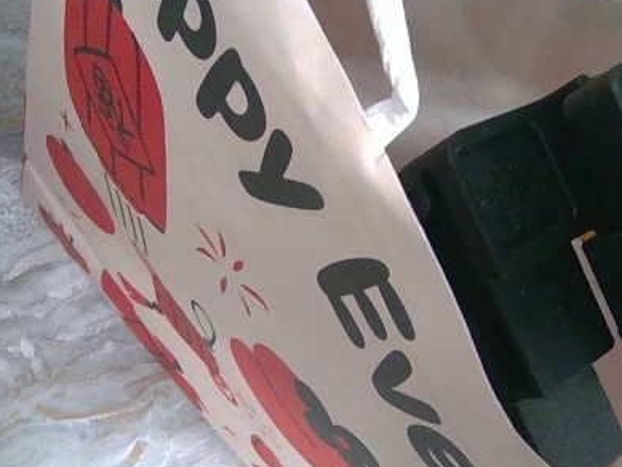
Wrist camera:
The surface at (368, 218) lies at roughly 9 cm from the camera.
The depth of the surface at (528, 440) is 10 cm.
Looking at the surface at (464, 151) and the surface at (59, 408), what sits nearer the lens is the surface at (464, 151).
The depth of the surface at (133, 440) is 30 cm.
